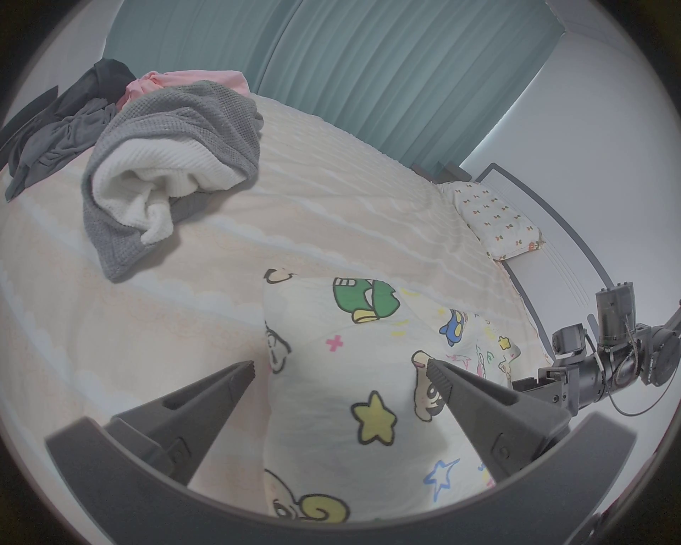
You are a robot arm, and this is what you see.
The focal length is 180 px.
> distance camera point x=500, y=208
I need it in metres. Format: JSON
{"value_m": 0.83}
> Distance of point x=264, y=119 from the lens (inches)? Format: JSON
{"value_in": 16}
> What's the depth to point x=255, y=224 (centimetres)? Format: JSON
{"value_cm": 16}
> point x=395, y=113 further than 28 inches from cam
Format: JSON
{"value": true}
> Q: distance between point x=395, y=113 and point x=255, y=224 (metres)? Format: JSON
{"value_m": 1.45}
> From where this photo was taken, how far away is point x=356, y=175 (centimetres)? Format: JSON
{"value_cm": 40}
